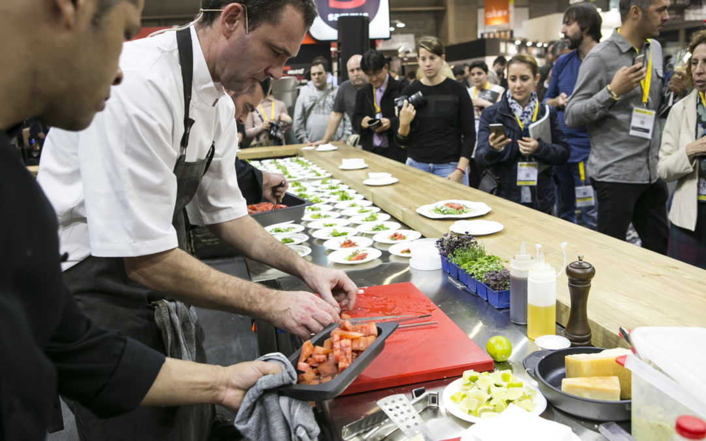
[request] Along the viewing direction, how far away is the black metal tray seen at x=344, y=375, in meters?
[reply] 1.57 metres
[request] To pick up the white squeeze bottle seen at x=542, y=297, how wide is it across, in meters?
[reply] 0.07 metres
[request] Actual length of the wooden pepper mill, please. (Unit: meters)
[reply] 0.22 metres
[request] Please work out how wide the woman holding smartphone seen at x=516, y=141 is. (Unit: meters)
[reply] 0.47 metres
[request] I'd like to know the distance between the black frying pan seen at x=569, y=402 and the black metal tray seen at x=344, y=375. (Unit: meters)
[reply] 0.48 metres
